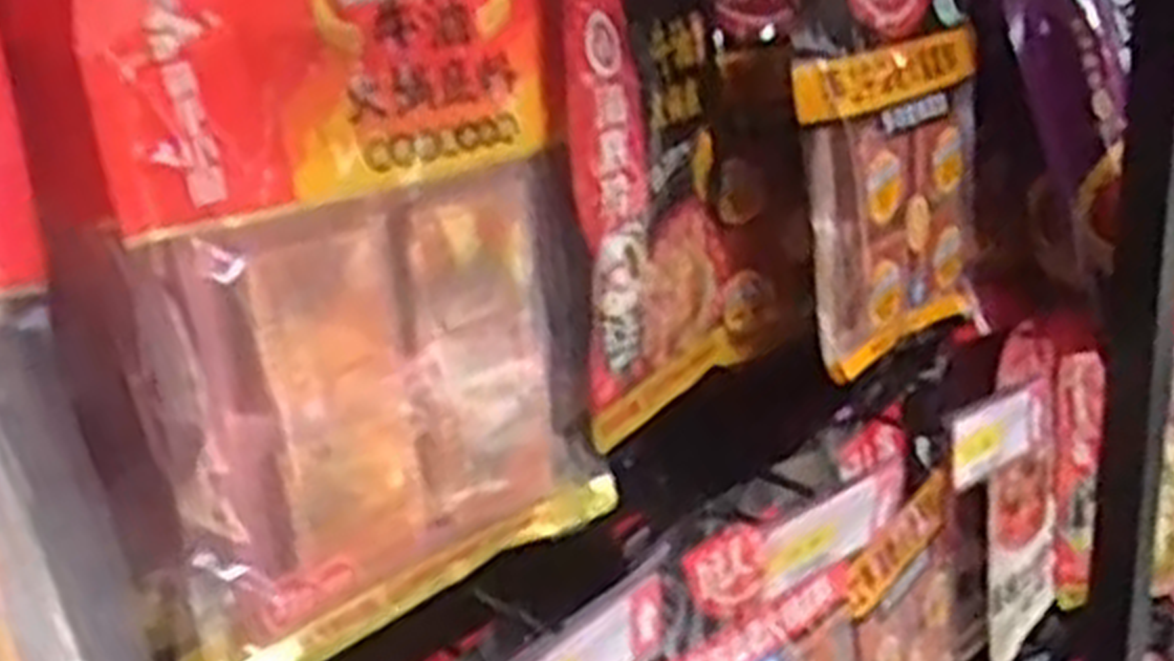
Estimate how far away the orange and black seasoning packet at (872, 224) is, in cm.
75.3
